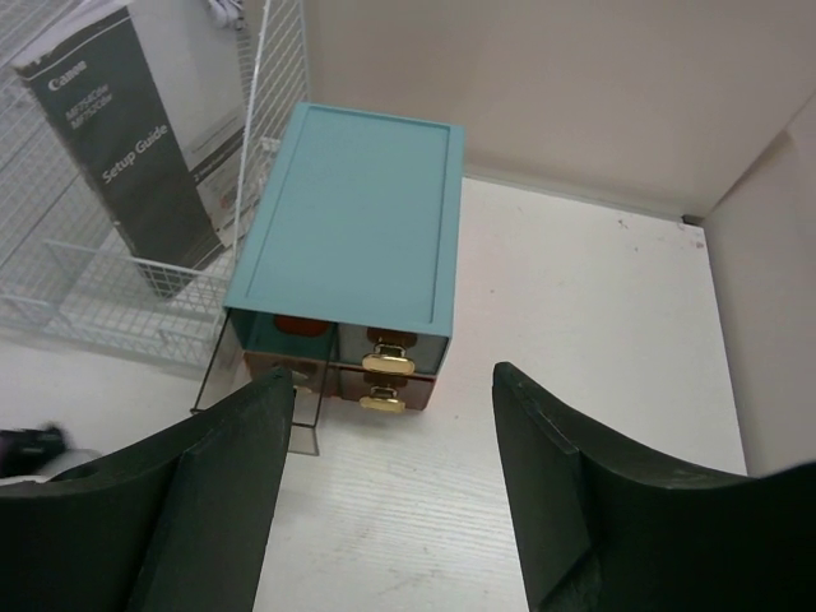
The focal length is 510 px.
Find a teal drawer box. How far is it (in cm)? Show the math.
Position in the image: (344, 281)
Edges: (253, 225), (456, 256)
Size in pixels = √((456 - 253)² + (256 - 225)²) = 205 px
True size ≈ 15.9 cm
Distance from the camera = focal length × true size / size in pixels = 510 × 15.9 / 205 = 39.6 cm
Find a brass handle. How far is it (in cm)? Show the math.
Position in the image: (389, 360)
Edges: (365, 356), (412, 361)
Size in pixels = √((412 - 365)² + (361 - 356)²) = 47 px
True size ≈ 3.4 cm
Distance from the camera = focal length × true size / size in pixels = 510 × 3.4 / 47 = 36.9 cm
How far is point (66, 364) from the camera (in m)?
0.467
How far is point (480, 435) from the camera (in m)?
0.471
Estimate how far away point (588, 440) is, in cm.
8.7
